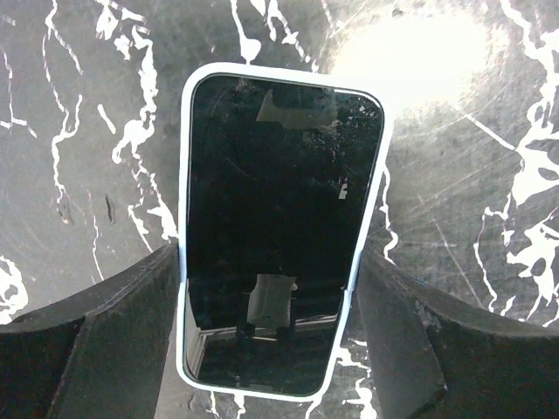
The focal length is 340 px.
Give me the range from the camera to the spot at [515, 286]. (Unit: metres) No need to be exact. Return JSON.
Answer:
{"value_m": 0.15}
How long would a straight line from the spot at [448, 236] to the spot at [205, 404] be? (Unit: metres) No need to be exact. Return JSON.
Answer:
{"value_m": 0.16}
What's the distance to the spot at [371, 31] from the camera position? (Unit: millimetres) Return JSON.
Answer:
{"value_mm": 117}
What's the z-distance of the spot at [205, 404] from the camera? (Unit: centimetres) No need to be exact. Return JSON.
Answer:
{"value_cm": 19}
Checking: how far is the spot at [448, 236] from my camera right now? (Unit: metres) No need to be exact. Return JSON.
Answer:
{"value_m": 0.14}
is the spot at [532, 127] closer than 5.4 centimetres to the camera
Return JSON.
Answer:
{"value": false}
